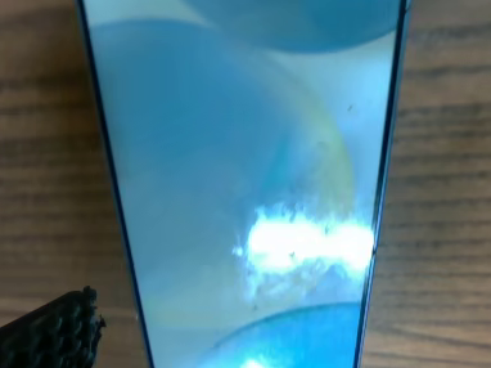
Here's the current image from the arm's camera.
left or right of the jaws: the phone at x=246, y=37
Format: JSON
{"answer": "left"}
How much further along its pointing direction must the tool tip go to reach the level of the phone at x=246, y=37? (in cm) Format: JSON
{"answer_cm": 2.9}
